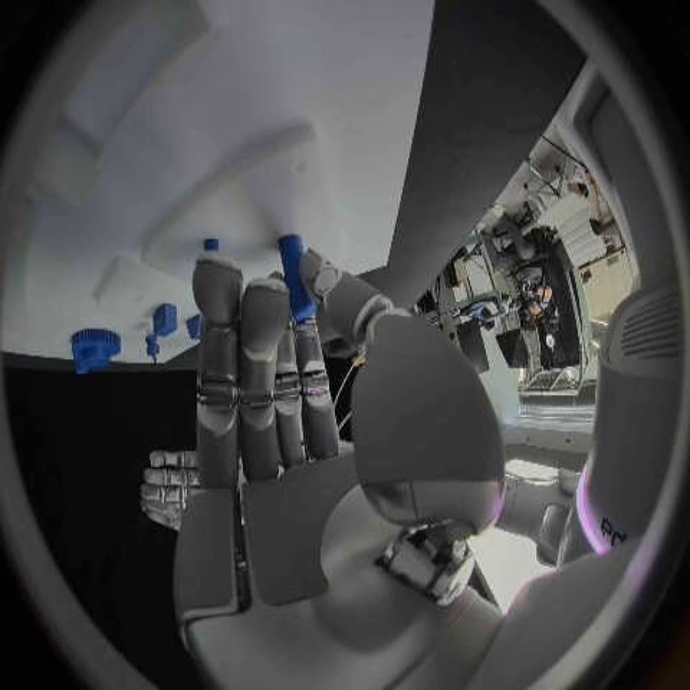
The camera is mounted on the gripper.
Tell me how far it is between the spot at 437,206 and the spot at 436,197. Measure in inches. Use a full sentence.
A straight line from the spot at 437,206 to the spot at 436,197 would be 0.5in long.
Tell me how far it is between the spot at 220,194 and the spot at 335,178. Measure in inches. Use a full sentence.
A straight line from the spot at 220,194 to the spot at 335,178 would be 2.3in long.
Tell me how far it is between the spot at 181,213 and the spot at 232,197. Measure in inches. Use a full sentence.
A straight line from the spot at 181,213 to the spot at 232,197 would be 1.1in long.
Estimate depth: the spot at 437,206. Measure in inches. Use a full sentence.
From where the picture was taken, the spot at 437,206 is about 5.5in away.
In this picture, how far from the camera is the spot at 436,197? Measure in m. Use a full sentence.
The spot at 436,197 appears at a camera distance of 0.129m.
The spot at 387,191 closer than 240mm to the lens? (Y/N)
Y.
